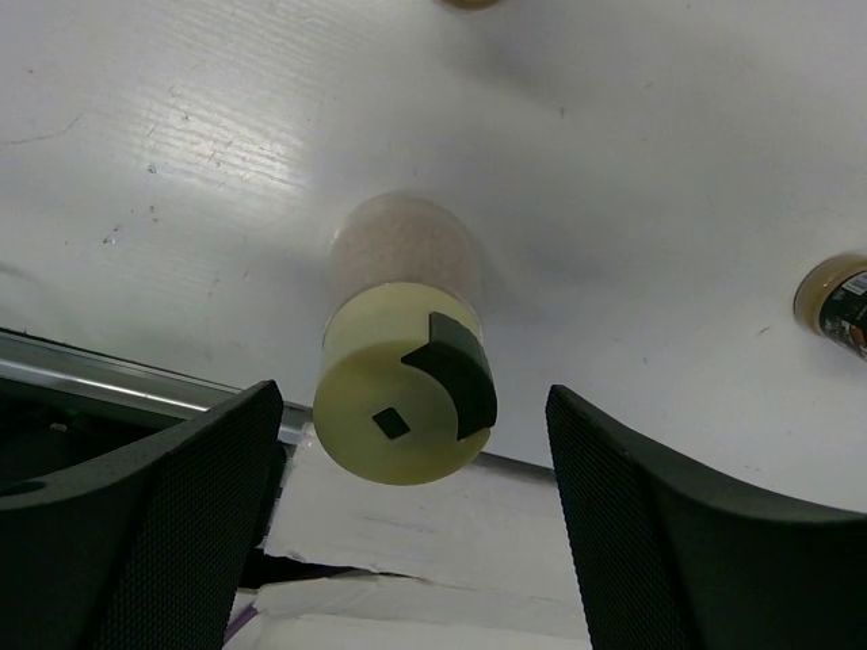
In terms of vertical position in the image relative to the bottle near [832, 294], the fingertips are further down.
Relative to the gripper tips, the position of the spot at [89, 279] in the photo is higher.
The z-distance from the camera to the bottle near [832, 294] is 22.8 cm.
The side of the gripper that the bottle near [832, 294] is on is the right.
